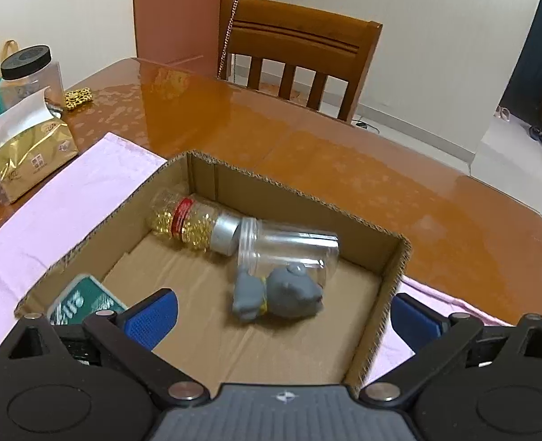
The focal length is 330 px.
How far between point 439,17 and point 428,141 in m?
0.803

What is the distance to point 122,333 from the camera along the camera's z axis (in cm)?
7.8

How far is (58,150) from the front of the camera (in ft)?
1.314

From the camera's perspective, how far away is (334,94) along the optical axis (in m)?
1.887

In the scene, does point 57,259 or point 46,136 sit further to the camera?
point 46,136

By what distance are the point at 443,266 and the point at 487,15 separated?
1.687 metres

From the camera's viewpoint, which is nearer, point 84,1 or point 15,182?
point 15,182

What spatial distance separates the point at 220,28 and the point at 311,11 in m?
0.231

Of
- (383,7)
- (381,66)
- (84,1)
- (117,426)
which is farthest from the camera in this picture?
(381,66)

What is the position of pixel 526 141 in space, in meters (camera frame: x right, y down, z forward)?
(2.239, -0.691, 2.233)

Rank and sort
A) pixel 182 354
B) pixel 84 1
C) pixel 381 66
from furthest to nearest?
pixel 381 66 → pixel 84 1 → pixel 182 354

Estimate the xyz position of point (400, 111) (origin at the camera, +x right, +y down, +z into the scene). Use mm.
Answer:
(810, -682, 1906)

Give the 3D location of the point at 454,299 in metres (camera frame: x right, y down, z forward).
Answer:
(0.204, 0.090, 0.325)

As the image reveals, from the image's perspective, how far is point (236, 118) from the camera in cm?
52.4

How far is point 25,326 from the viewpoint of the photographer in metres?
0.073

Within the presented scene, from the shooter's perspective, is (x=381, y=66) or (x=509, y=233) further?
(x=381, y=66)

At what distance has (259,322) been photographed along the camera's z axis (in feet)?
0.947

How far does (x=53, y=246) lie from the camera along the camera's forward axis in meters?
0.332

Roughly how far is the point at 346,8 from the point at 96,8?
1.337m

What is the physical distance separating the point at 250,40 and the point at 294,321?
691 mm

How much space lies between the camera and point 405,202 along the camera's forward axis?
432mm

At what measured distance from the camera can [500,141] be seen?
212.8 cm

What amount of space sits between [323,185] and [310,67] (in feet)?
1.417
